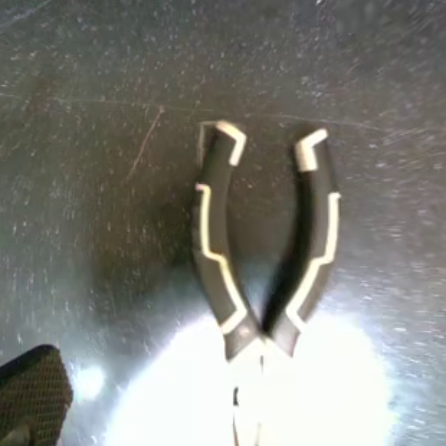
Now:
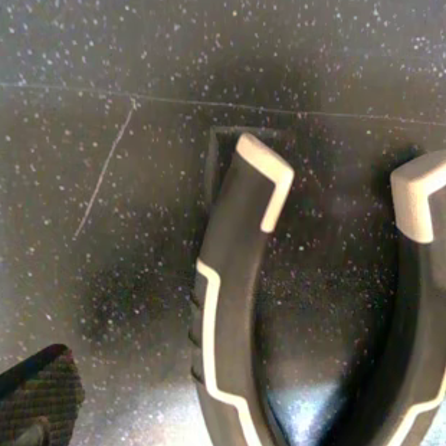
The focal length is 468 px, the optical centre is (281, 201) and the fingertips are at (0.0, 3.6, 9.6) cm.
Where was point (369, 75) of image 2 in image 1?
[280, 96]
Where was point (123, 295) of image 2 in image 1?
[151, 215]
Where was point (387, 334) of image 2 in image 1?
[301, 233]
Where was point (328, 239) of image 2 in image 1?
[265, 181]
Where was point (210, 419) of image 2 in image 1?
[203, 270]
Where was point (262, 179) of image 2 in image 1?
[229, 138]
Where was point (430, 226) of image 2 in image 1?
[314, 161]
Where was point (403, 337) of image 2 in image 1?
[307, 227]
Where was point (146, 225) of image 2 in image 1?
[166, 174]
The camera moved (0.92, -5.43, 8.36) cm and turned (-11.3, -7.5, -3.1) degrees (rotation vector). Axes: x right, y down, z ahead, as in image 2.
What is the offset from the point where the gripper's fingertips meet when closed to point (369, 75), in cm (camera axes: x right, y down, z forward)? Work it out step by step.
In image 1: (280, 96)
Lens distortion: small
Corrected for the turn = (280, 96) rotated by (11.3, 7.5, 3.1) degrees = (353, -7)
Shift in y = -7 - 75 = -82 px
Pixels from centre = -7 - 201 = -208 px
Depth = (focal length · move down - pixels from centre · move ahead) / shift = (468 · (-5.43) - (-208) · 8.36) / (-82) = (-2541.24 - (-1738.88)) / (-82) = -802.36 / (-82) = 9.8 cm
Right of the camera = (x - centre x) · depth / focal length = (369 - 281) · 9.8 / 468 = 1.8 cm
Down from the camera = (y - centre y) · depth / focal length = (75 - 201) · 9.8 / 468 = -2.6 cm
From the fingertips = (right, down, depth) - fingertips = (1.8, -2.6, 9.8) - (0.0, 3.6, 9.6) = (1.8, -6.2, 0.2) cm
Between the fingers? no
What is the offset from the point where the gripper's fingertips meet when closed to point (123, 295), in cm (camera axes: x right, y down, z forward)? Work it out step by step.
In image 1: (151, 215)
Lens distortion: small
Corrected for the turn = (151, 215) rotated by (11.3, 7.5, 3.1) degrees = (216, 117)
Shift in y = 117 - 295 = -178 px
Pixels from centre = 117 - 201 = -84 px
Depth = (focal length · move down - pixels from centre · move ahead) / shift = (468 · (-5.43) - (-84) · 8.36) / (-178) = (-2541.24 - (-702.24)) / (-178) = -1839 / (-178) = 10.3 cm
Right of the camera = (x - centre x) · depth / focal length = (123 - 281) · 10.3 / 468 = -3.5 cm
Down from the camera = (y - centre y) · depth / focal length = (295 - 201) · 10.3 / 468 = 2.1 cm
From the fingertips = (right, down, depth) - fingertips = (-3.5, 2.1, 10.3) - (0.0, 3.6, 9.6) = (-3.5, -1.5, 0.7) cm
Between the fingers? maybe
